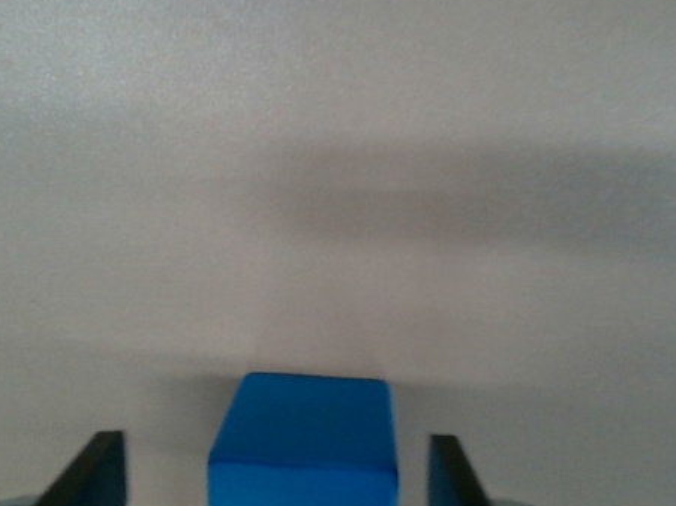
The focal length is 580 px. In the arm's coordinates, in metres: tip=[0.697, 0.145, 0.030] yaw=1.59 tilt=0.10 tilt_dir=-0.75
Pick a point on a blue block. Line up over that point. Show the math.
Blue block: pixel (303, 466)
Going straight down, the gripper lands at: (283, 454)
Offset right in the picture ≈ 0.007 m
Offset up in the picture ≈ 0.005 m, after correcting for the viewing angle (in raw pixels, the point is below the landing spot)
Picture right, in the arm's axes = (cos(yaw), sin(yaw)) = (cos(1.59), sin(1.59)) = (-0.019, 1.000)
Picture up, in the arm's axes = (-sin(yaw), cos(yaw)) = (-1.000, -0.019)
Move = offset right × picture right + offset up × picture up = 0.007 × (-0.019, 1.000) + 0.005 × (-1.000, -0.019) = (-0.005, 0.007) m
Goal = tip + move = (0.697, 0.145) + (-0.005, 0.007) = (0.692, 0.152) m
Length of the move = √((-0.005)² + 0.007²) = 0.009 m
Lined up already (within 0.02 m)? 0.009 < 0.02, so yes
